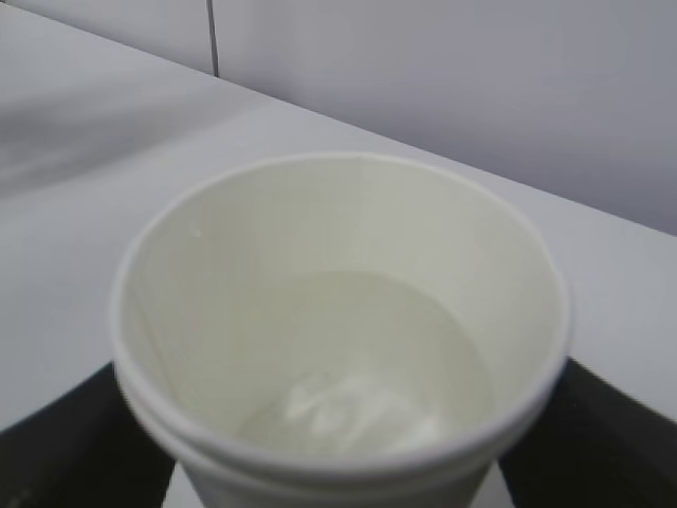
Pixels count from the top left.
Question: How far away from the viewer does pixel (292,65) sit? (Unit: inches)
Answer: 14.9 in

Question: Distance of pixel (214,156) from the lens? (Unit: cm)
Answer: 31.3 cm

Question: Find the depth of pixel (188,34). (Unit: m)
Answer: 0.429 m

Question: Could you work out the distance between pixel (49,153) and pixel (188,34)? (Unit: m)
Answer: 0.170 m

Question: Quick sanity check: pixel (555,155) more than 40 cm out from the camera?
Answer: Nope

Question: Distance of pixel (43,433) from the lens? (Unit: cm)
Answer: 7.1 cm

